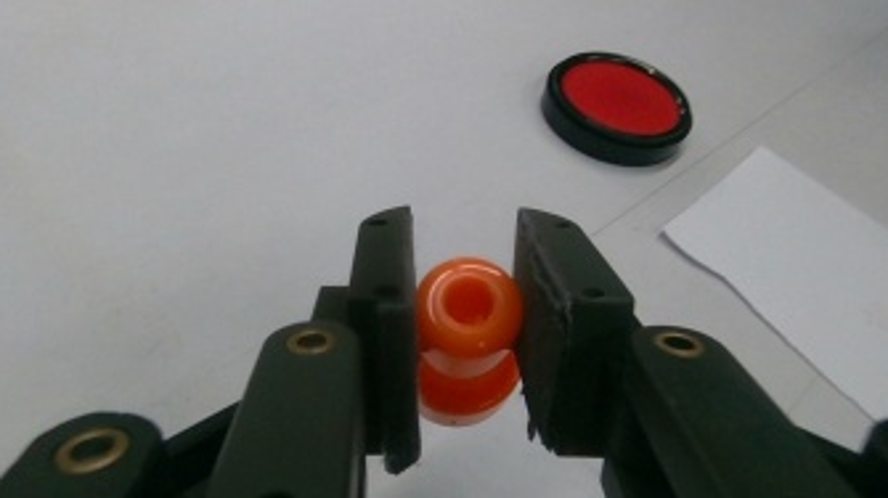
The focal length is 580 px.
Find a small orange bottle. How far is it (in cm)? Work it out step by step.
Location: (467, 295)
Edges: (469, 258), (469, 425)
Size in pixels = 425 − 258 = 167 px
Real size ≈ 3.2 cm
Depth = focal length × real size / size in pixels = 580 × 3.2 / 167 = 11.1 cm
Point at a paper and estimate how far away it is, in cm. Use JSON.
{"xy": [868, 305], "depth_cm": 22.5}
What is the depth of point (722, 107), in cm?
29.1
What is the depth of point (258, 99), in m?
0.242
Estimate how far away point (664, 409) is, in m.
0.067
